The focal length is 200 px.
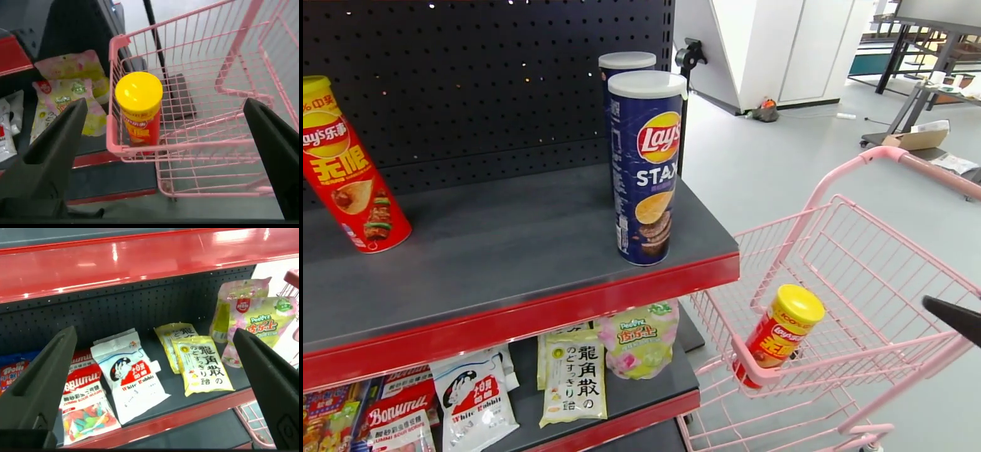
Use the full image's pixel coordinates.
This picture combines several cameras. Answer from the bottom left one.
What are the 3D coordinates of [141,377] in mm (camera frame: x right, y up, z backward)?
(-20, -97, -523)

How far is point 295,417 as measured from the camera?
0.258ft

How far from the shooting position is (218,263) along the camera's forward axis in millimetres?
206

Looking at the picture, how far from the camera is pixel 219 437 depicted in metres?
0.851

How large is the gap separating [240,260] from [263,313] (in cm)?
36.4

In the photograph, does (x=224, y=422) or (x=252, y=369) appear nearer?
(x=252, y=369)

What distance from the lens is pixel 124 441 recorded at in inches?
18.58

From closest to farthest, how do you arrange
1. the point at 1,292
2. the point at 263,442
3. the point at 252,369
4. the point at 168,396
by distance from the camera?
the point at 252,369 < the point at 1,292 < the point at 168,396 < the point at 263,442

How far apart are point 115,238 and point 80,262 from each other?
0.037 meters

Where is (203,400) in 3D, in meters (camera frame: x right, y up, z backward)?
(0.140, -0.156, -0.527)

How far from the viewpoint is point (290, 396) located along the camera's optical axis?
0.082 metres

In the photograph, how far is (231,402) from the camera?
0.557m

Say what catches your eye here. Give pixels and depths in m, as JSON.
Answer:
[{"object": "pink-green pouch", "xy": [253, 321], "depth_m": 0.524}]

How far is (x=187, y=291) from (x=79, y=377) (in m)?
0.411

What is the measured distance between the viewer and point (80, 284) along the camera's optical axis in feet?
0.571

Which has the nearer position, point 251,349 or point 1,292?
point 251,349

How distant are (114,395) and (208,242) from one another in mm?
404

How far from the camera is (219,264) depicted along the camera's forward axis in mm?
207
